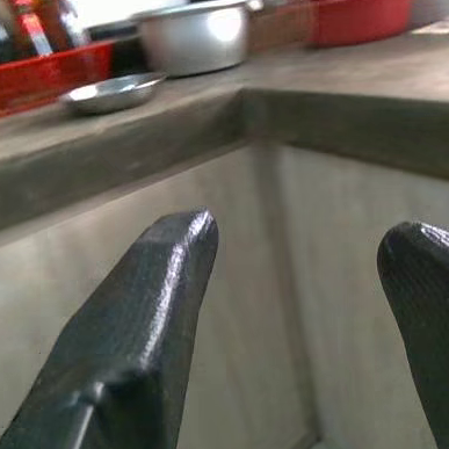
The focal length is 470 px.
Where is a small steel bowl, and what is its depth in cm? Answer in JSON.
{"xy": [115, 94], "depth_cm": 65.9}
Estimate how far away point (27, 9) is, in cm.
84.8
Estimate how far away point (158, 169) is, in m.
0.65
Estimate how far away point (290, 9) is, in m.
0.98
